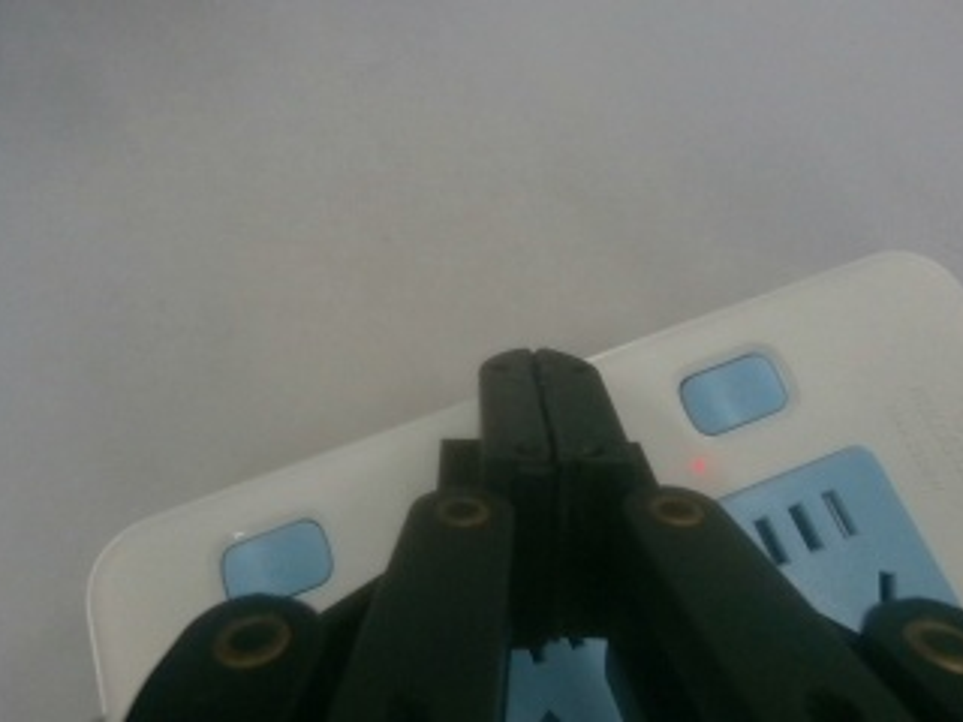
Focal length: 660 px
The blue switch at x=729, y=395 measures 0.4 inches across.
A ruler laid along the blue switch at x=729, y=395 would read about 0.7 inches.
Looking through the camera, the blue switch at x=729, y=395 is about 4.5 inches away.
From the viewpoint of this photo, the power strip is 4.5 inches away.
